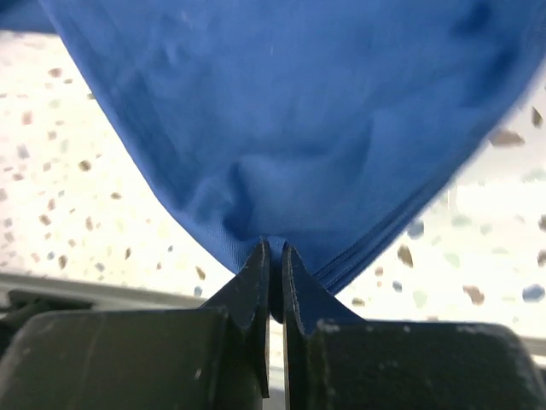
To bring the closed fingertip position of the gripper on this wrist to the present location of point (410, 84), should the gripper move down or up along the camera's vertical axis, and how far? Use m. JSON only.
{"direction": "up", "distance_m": 0.106}

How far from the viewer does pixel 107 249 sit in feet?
1.477

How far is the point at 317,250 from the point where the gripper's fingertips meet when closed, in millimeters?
34

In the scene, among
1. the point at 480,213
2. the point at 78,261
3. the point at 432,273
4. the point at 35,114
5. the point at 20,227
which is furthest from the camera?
the point at 20,227

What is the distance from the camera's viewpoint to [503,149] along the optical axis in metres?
0.243

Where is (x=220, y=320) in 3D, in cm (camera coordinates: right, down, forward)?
(-0.7, 1.3, 3.9)

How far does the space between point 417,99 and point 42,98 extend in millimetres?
441

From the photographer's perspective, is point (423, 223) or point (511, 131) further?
point (423, 223)

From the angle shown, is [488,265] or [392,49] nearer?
[392,49]

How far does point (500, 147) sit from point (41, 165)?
53.2cm

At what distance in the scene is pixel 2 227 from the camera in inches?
21.09

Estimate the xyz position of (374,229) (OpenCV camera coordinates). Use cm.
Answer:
(5.5, 1.1, 19.4)

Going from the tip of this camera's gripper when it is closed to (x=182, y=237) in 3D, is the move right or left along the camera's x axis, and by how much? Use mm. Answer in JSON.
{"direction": "left", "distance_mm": 112}

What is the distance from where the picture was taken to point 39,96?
418 millimetres

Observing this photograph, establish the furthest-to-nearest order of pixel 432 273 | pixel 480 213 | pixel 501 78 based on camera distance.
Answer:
pixel 432 273
pixel 480 213
pixel 501 78

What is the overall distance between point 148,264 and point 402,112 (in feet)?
1.133

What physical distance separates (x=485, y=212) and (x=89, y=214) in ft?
1.492

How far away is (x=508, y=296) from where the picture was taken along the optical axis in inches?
10.60

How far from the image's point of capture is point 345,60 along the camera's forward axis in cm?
24.1

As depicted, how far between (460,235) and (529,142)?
3.27 inches

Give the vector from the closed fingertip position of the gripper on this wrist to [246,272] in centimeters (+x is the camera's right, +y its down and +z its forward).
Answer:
(-0.9, 0.2, -4.3)

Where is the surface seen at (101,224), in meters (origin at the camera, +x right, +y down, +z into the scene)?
(-0.236, 0.018, 0.440)

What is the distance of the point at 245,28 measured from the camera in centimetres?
25.1

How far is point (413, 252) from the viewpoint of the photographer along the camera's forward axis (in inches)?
11.40

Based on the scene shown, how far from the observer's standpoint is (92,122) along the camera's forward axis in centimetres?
39.7

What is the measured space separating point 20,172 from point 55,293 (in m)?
0.191

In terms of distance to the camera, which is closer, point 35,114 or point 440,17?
point 440,17
